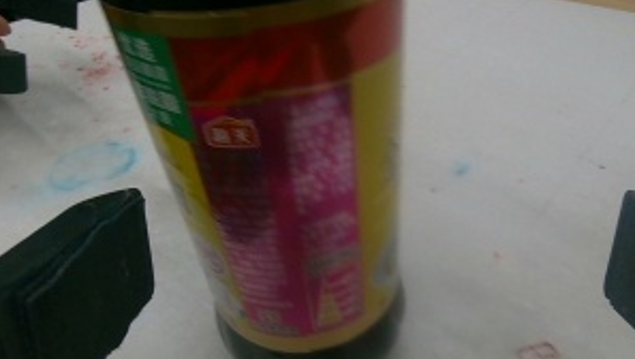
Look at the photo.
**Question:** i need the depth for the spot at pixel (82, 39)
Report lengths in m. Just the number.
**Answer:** 0.432

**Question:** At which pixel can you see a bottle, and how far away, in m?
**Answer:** (276, 148), 0.088 metres

